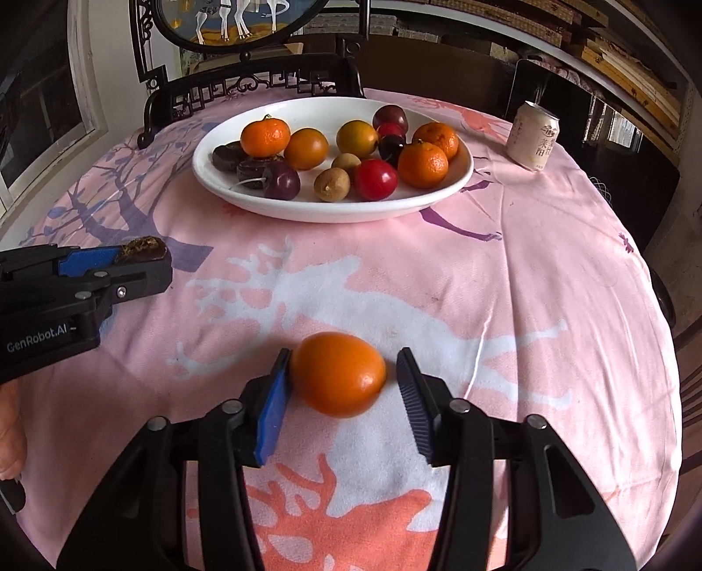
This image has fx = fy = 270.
More than 6 centimeters wide: is that true of the orange fruit? (yes/no)
no
How far does the drink can lie from the point of view of this shot, in cm?
24.6 centimeters
